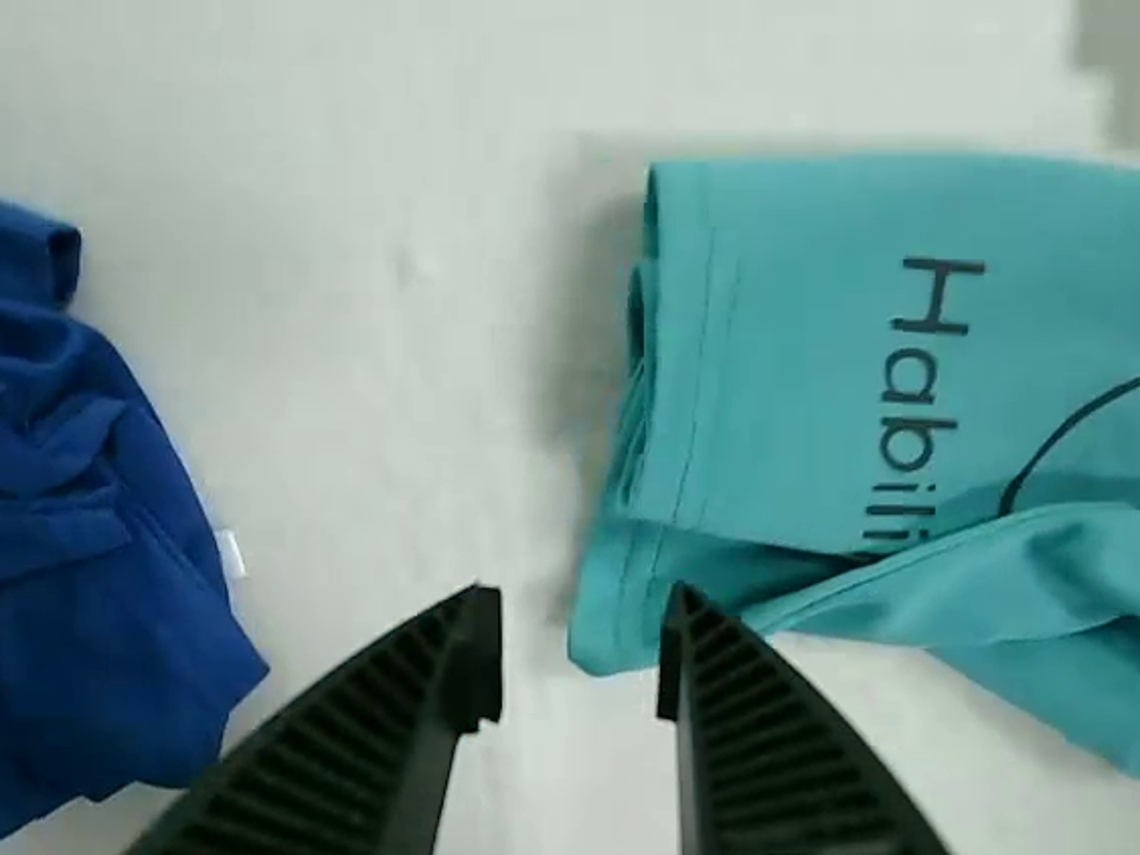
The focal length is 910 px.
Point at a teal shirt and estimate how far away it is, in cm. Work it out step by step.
Location: (851, 387)
Opposite edges: (891, 642), (970, 154)
Span in the image = √((970 - 891)² + (642 - 154)²) = 494 px
Actual span ≈ 11.1 cm
Distance from the camera = focal length · actual span / span in the image = 910 · 11.1 / 494 = 20.4 cm
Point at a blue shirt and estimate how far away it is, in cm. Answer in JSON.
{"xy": [41, 527], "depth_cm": 21.3}
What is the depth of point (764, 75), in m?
0.212
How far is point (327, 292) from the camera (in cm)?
22.8
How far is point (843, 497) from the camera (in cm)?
20.6
